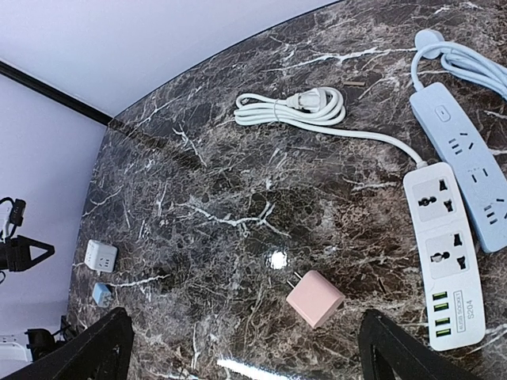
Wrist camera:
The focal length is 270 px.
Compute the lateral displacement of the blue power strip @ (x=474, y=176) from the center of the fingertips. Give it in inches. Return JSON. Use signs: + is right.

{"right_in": 8}

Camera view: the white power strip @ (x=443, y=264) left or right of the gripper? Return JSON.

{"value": "right"}

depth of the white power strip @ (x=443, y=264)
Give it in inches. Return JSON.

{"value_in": 7}

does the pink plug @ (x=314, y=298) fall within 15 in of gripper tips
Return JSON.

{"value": true}

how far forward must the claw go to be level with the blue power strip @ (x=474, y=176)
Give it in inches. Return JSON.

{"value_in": 4}

